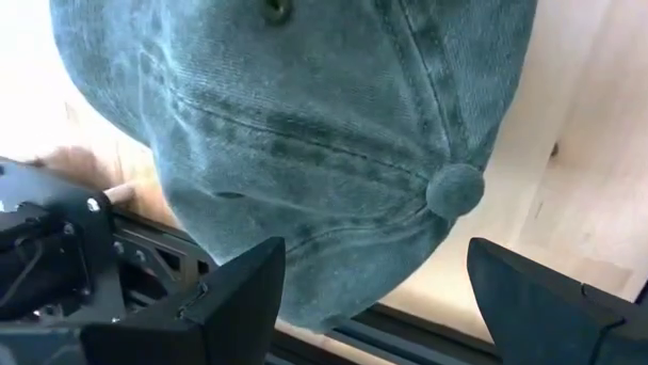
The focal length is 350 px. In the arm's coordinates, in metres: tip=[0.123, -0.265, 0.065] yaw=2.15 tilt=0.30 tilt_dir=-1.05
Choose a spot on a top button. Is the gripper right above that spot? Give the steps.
Top button: at (455, 187)
Spot straight below the gripper: (375, 255)
Error right in the image ≈ 0.022 m
Error up in the image ≈ 0.026 m
Image right, in the arm's axes = (cos(yaw), sin(yaw)) = (cos(2.15), sin(2.15)) = (-0.547, 0.837)
Image up, in the arm's axes = (-sin(yaw), cos(yaw)) = (-0.837, -0.547)
Move = error right × image right + error up × image up = 0.022 × (-0.547, 0.837) + 0.026 × (-0.837, -0.547) = (-0.034, 0.004) m
Goal = tip + move = (0.123, -0.265) + (-0.034, 0.004) = (0.089, -0.261) m
Length of the move = √((-0.034)² + 0.004²) = 0.034 m
Lined up (within 0.02 m)? 0.034 ≥ 0.02, so no
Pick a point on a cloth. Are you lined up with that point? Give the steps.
Cloth: at (313, 108)
Spot straight below the gripper: (375, 255)
Error right in the image ≈ -0.018 m
Error up in the image ≈ 0.045 m
Image right, in the arm's axes = (cos(yaw), sin(yaw)) = (cos(2.15), sin(2.15)) = (-0.547, 0.837)
Image up, in the arm's axes = (-sin(yaw), cos(yaw)) = (-0.837, -0.547)
Move = error right × image right + error up × image up = -0.018 × (-0.547, 0.837) + 0.045 × (-0.837, -0.547) = (-0.028, -0.040) m
Goal = tip + move = (0.123, -0.265) + (-0.028, -0.040) = (0.095, -0.305) m
Length of the move = √((-0.028)² + (-0.040)²) = 0.049 m
Lined up (within 0.02 m)? 0.049 ≥ 0.02, so no
